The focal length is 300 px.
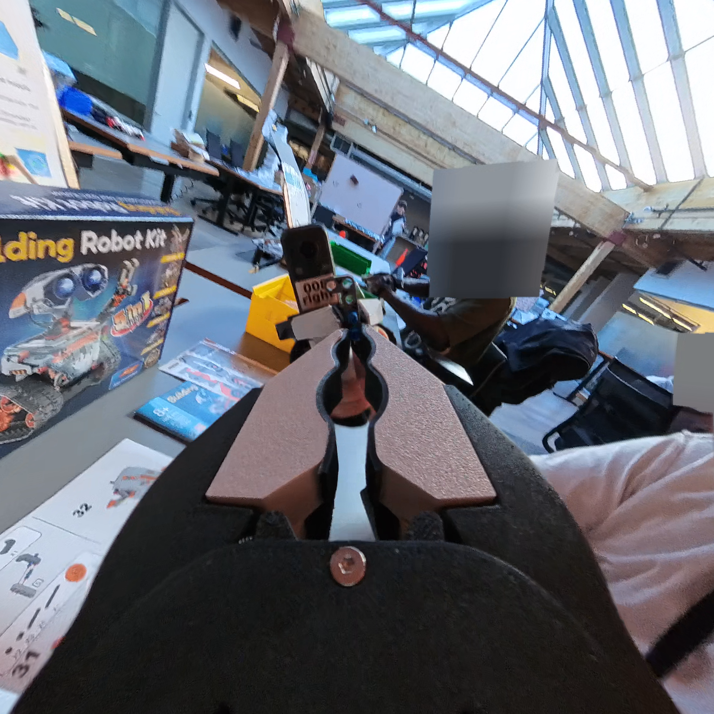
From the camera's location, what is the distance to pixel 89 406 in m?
0.35

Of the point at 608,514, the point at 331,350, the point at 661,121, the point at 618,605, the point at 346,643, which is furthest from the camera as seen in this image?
the point at 661,121

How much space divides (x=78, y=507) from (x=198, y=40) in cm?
749.7

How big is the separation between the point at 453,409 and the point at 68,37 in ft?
19.45

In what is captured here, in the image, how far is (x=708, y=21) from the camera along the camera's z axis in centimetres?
353.7

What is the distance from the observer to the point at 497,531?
0.192ft

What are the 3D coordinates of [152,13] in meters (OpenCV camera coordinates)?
(-2.827, -4.756, 4.144)

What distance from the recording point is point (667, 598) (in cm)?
26.2

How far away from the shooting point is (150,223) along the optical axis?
0.988ft

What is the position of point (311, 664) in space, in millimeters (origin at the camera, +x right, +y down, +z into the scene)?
(-6, 41, 40)

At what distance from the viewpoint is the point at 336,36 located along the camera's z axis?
4.97 m

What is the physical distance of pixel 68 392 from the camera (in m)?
0.30

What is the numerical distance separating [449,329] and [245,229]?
4.50m

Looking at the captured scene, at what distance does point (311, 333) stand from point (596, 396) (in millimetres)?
2113

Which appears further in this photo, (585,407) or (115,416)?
(585,407)

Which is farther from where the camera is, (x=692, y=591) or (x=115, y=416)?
(x=115, y=416)

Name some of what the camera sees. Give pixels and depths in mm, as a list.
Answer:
- grey table (216, 313): 665 mm
- small grey angled beam (345, 294): 149 mm
- robot kit box (89, 301): 273 mm
- yellow bin (270, 305): 612 mm
- person (463, 320): 1140 mm
- blue pin (353, 319): 147 mm

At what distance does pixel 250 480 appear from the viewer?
0.07 meters
